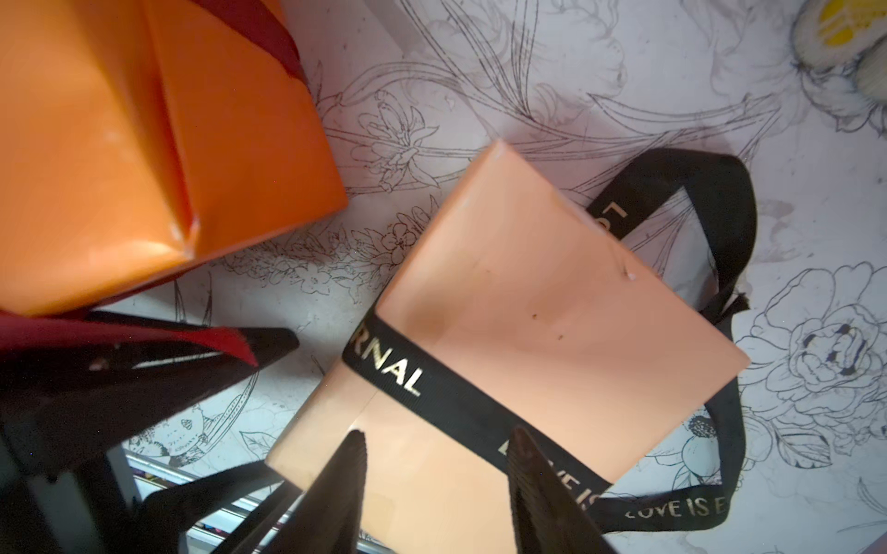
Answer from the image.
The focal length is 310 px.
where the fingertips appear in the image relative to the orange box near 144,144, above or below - below
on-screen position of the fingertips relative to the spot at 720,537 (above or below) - above
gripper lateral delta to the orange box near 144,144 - left: 0.059 metres
